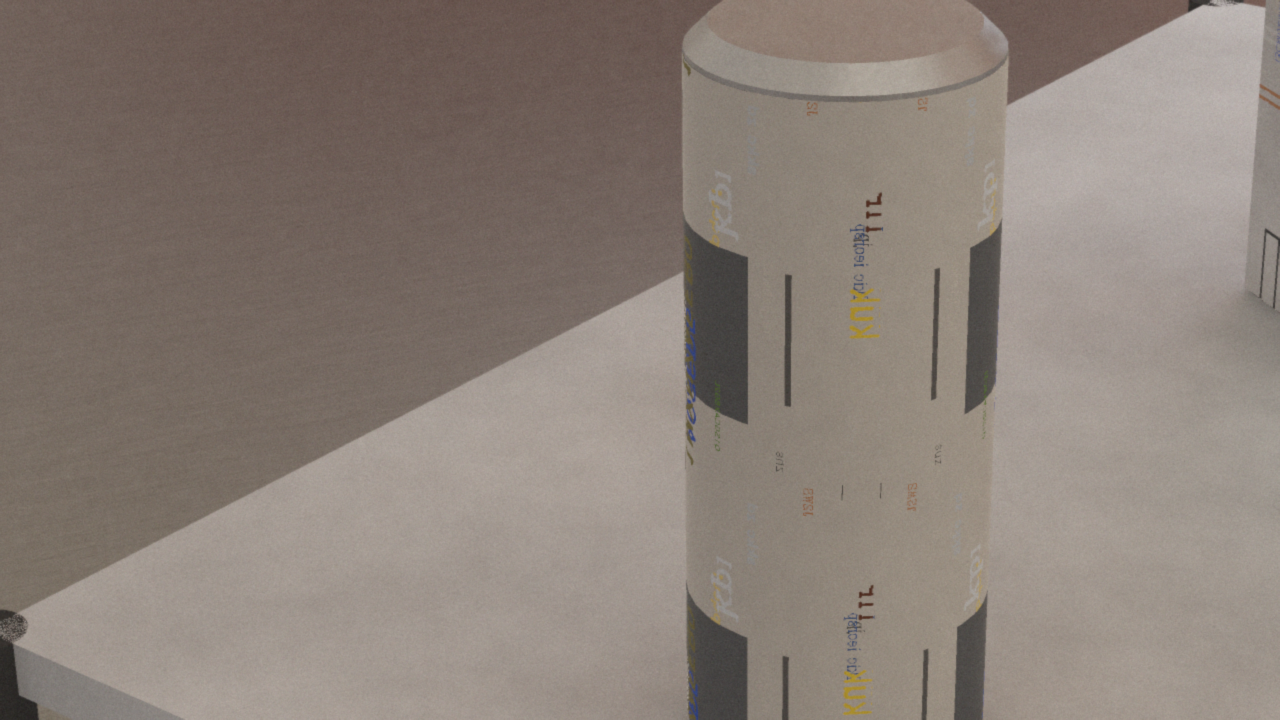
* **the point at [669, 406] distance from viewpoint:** 66.3 centimetres.
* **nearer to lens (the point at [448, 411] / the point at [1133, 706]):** The point at [1133, 706].
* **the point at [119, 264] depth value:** 215.5 centimetres.
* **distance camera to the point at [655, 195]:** 226.7 centimetres.
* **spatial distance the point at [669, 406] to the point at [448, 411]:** 4.9 centimetres.
